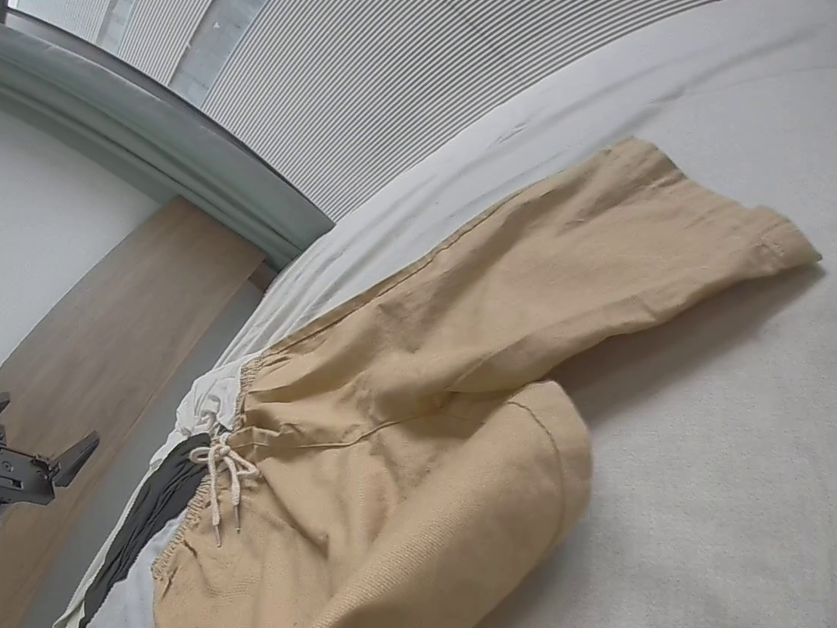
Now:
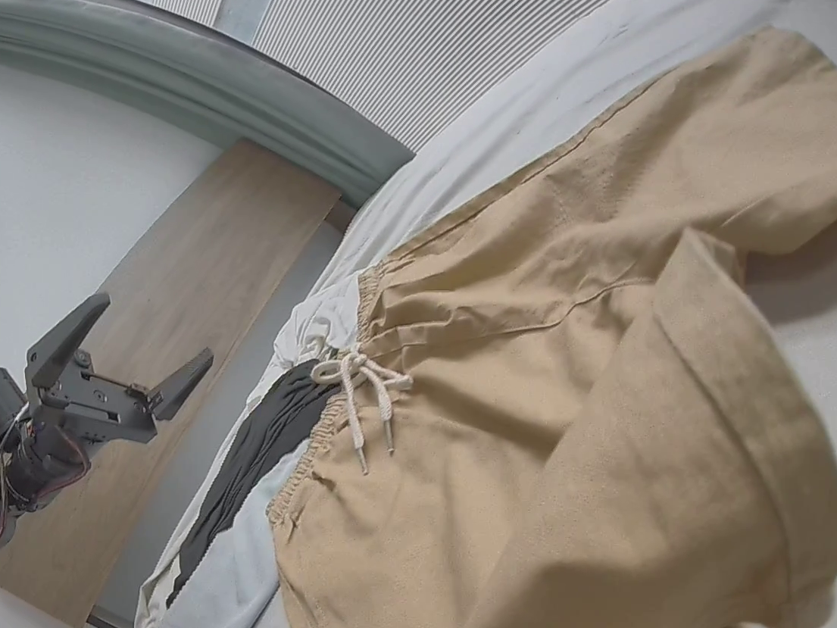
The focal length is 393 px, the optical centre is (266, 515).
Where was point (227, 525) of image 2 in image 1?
[123, 576]
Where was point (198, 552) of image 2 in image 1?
[99, 598]
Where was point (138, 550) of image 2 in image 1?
[53, 589]
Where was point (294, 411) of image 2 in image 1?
[182, 480]
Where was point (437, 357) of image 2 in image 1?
[274, 457]
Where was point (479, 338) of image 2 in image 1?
[301, 447]
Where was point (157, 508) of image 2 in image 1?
[71, 549]
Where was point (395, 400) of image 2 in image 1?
[246, 487]
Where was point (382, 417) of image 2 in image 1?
[233, 502]
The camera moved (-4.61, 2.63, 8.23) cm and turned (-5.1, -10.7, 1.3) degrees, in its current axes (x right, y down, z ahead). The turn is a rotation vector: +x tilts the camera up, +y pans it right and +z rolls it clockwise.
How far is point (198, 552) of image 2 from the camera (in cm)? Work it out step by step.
In image 1: (99, 598)
Lens distortion: too large to triangulate
Estimated depth: about 48.2 cm
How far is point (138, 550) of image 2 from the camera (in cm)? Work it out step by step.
In image 1: (53, 589)
Lens distortion: too large to triangulate
Estimated depth: about 94.0 cm
